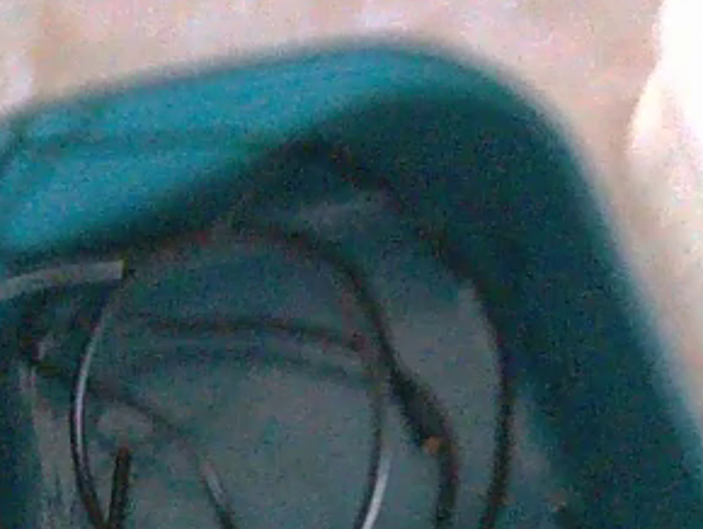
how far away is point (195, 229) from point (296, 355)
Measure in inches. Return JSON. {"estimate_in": 1.8}
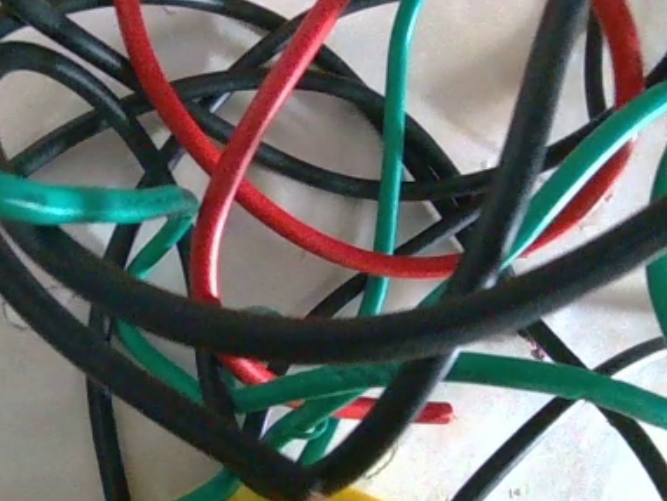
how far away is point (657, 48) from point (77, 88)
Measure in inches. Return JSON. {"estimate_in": 4.7}
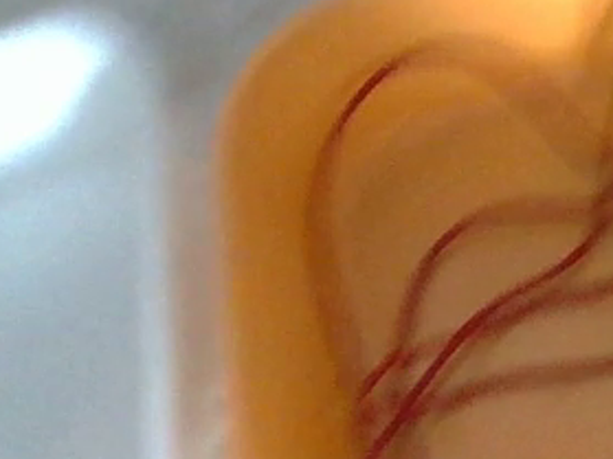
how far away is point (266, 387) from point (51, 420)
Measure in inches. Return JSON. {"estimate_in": 4.8}
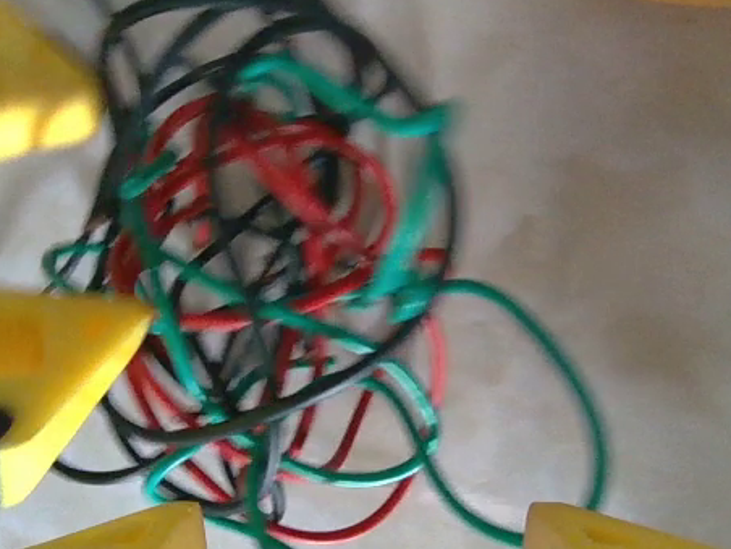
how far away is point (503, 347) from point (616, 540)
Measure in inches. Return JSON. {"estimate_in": 3.6}
